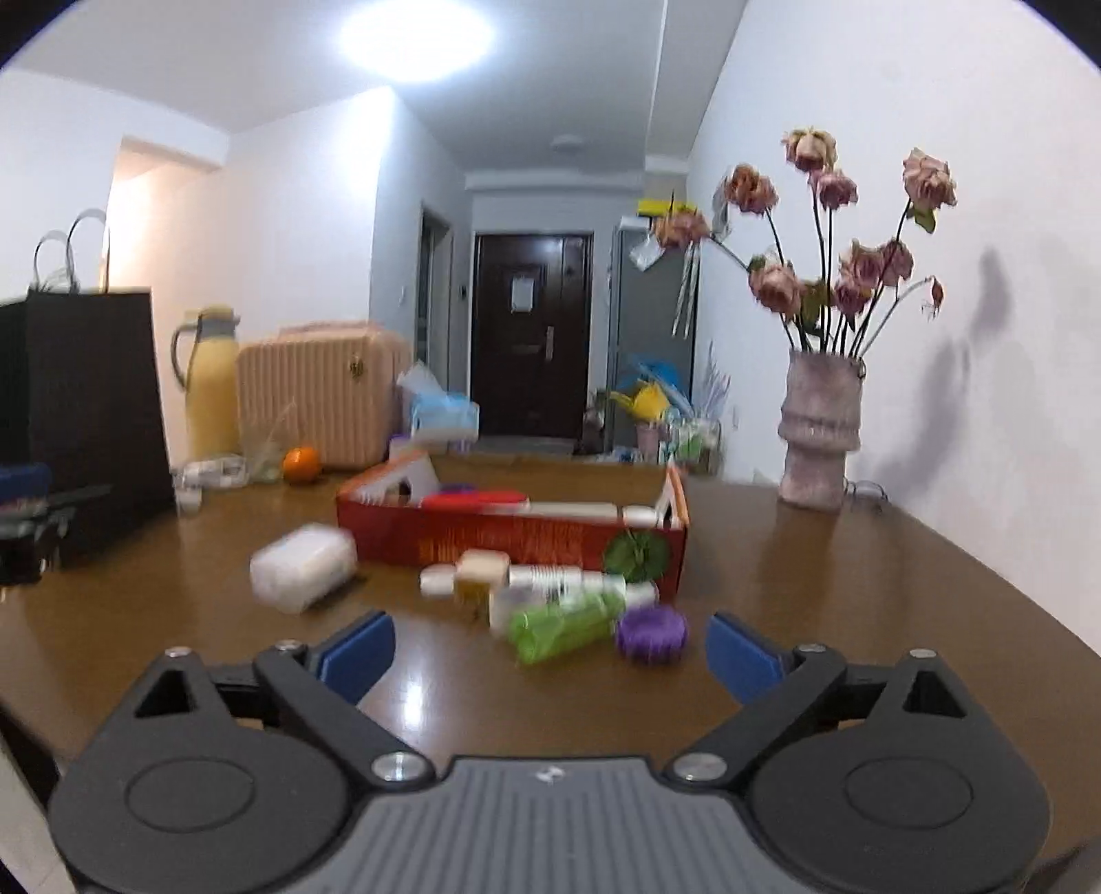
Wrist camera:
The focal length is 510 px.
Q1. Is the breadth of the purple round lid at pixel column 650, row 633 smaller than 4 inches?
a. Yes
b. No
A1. a

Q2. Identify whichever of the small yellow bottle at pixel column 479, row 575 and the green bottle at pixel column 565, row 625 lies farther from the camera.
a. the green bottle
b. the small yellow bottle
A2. b

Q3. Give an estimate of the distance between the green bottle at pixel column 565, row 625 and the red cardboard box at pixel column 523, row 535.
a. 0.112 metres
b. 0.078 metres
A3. a

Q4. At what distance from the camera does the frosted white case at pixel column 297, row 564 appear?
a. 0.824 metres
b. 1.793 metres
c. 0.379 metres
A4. c

